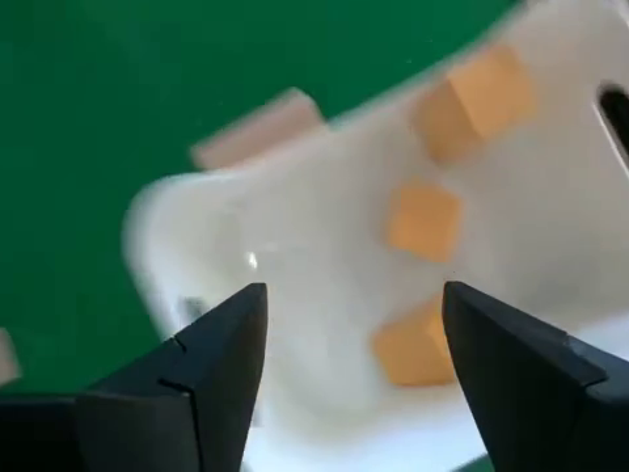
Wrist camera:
How far into the scene is the point at (539,241), counting from the camera?
Roughly 0.231 m.

i need the depth for the point at (205,19)
Roughly 0.241 m.

delta depth the point at (110,289) vs the point at (589,197)?
Roughly 0.034 m.

How far back from the lens is the point at (245,67)?
Roughly 0.240 m.

What's the depth to the point at (324,379)?
Roughly 0.238 m.

Compute the depth of the point at (524,442) in camera coordinates.
Roughly 0.074 m.

The point at (205,19) to the point at (324,379), how far?
Roughly 0.214 m.

I want to know how far the point at (245,67) is from the point at (524,442).
Roughly 0.225 m.

